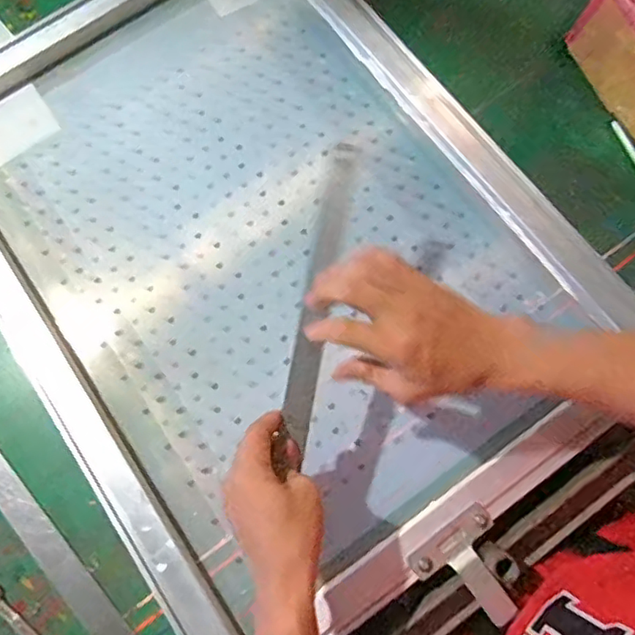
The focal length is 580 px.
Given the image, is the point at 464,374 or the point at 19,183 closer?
the point at 464,374

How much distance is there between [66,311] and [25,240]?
10.1cm

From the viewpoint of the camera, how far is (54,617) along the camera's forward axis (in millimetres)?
548

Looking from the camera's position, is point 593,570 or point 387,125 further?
point 387,125

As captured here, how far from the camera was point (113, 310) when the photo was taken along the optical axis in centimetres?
61.6

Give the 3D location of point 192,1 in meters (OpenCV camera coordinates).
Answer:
(-0.153, -0.386, 0.703)

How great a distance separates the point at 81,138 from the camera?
2.185 ft

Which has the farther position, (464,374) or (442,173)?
(442,173)

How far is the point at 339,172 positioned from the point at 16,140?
0.38 metres

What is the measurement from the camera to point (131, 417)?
1.932 ft

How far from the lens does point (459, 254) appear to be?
62.3cm

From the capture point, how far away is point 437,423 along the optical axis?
0.58 m

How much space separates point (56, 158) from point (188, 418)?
340 millimetres

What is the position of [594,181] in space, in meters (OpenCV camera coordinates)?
(0.316, -0.156, 0.674)

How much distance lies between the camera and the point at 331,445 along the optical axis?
0.58 meters

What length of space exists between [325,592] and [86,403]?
0.952 feet

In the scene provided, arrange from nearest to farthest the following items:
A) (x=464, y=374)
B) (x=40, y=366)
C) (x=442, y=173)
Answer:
1. (x=464, y=374)
2. (x=40, y=366)
3. (x=442, y=173)

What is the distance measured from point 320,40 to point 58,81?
31.6cm

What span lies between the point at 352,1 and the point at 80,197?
1.266 ft

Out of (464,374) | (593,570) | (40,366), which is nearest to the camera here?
(464,374)

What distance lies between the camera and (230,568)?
55.3 centimetres

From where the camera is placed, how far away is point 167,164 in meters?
0.66

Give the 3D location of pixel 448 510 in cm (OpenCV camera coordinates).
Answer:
(11.9, 17.6, 53.9)
